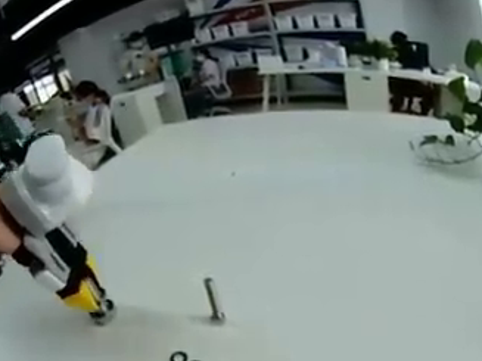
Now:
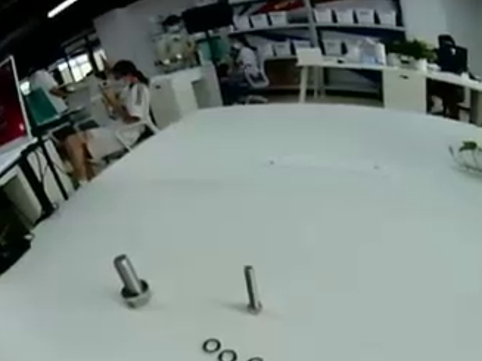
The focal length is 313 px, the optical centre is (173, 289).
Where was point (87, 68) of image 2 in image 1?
[53, 89]
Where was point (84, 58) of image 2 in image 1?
[50, 79]
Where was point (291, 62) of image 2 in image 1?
[252, 71]
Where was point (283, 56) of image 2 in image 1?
[245, 66]
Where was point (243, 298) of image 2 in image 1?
[206, 310]
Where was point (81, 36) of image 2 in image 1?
[46, 57]
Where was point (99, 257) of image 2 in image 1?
hidden
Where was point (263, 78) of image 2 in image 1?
[225, 89]
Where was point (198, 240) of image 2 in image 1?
[162, 256]
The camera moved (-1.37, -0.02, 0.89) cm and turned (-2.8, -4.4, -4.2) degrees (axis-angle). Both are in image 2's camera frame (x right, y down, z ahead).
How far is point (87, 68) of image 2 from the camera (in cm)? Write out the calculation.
Same point in image 1: (53, 89)
Lens distortion: too large to triangulate
Estimated depth ≈ 459.5 cm
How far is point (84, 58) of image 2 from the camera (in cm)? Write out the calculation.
Same point in image 1: (50, 79)
Lens distortion: too large to triangulate
Estimated depth ≈ 448.0 cm
